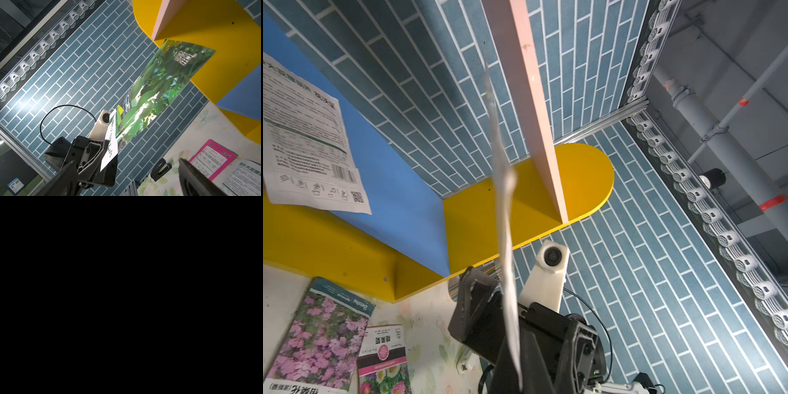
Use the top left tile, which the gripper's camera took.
Which of these is closer to the viewer: the surface at 137,59 or the surface at 152,184? Tell me briefly.
Should be the surface at 152,184.
Which of these is closer to the viewer: the surface at 239,65 or the surface at 119,149? Tell me briefly.
Should be the surface at 119,149.
Which of these is closer to the viewer: the surface at 112,148 or the held bag at 158,95? Tell me briefly.
Should be the held bag at 158,95.
Which of these is closer to the viewer: the surface at 206,33 or the surface at 203,177? Tell me briefly.
Should be the surface at 203,177.
